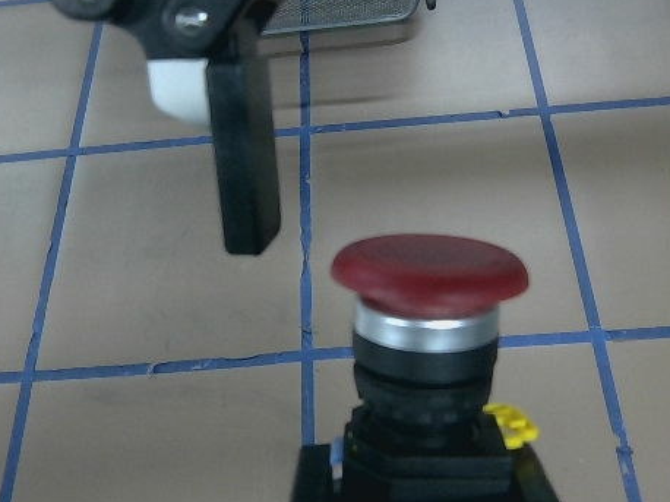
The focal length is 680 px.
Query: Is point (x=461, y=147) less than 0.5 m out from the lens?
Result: No
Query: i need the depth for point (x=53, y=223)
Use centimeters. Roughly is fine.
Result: 66 cm
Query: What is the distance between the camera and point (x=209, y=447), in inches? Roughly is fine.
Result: 21 in
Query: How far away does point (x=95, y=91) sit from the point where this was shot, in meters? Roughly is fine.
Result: 0.74 m
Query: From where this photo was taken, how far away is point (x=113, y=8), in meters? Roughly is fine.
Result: 0.13 m
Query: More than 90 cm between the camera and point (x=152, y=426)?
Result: No
